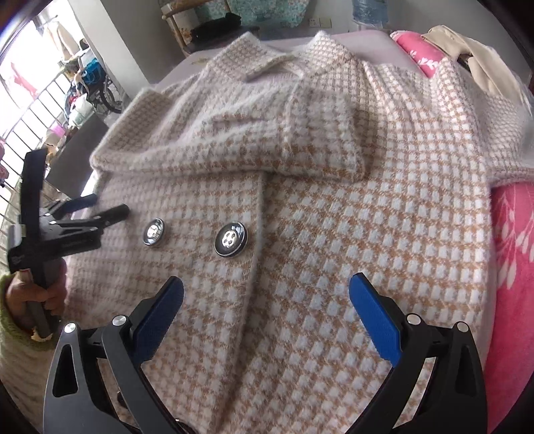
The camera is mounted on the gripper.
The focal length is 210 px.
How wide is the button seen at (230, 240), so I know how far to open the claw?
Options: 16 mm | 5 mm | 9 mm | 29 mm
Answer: 29 mm
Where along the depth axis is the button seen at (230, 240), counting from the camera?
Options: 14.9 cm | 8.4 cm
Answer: 14.9 cm
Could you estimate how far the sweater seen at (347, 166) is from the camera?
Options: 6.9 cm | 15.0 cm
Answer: 15.0 cm
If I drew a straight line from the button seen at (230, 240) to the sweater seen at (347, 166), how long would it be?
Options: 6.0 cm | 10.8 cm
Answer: 10.8 cm
